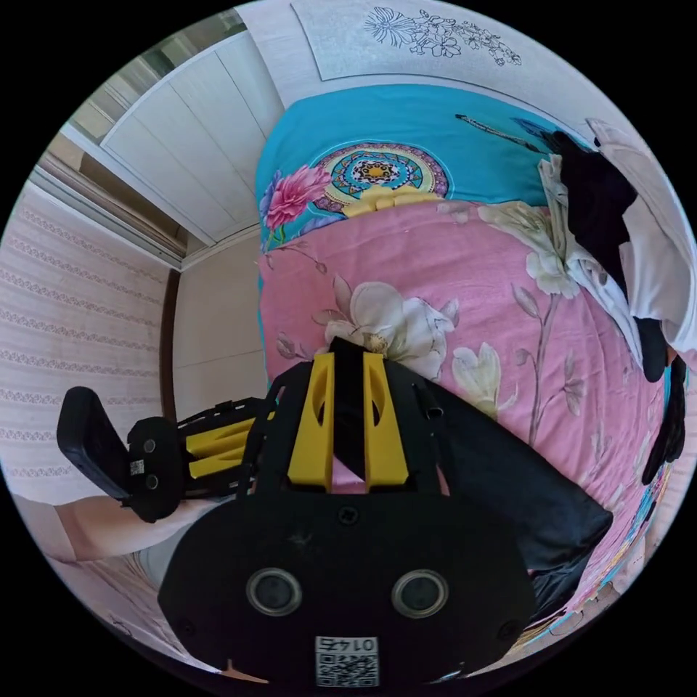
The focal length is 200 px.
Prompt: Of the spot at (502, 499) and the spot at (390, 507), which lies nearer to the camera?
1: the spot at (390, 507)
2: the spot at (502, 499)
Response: 1

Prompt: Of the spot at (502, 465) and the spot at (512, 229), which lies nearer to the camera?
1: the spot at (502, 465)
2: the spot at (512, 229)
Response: 1

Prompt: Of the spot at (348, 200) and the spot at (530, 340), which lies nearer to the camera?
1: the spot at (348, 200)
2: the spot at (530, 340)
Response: 2

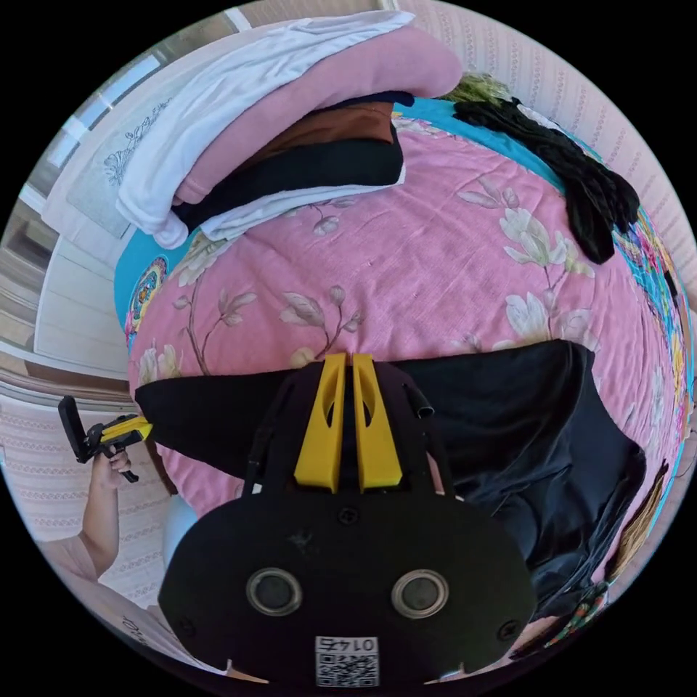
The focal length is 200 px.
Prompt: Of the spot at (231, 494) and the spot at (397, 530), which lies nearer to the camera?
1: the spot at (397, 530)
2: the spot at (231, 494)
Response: 1

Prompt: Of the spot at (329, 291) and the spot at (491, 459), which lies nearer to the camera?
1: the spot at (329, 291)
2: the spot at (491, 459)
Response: 2

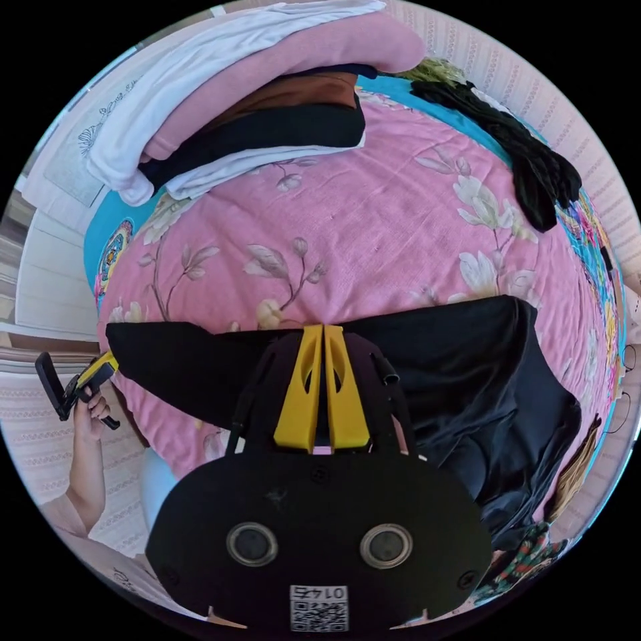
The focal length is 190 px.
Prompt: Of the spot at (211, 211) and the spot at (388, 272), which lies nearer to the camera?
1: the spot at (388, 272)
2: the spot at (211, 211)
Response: 1

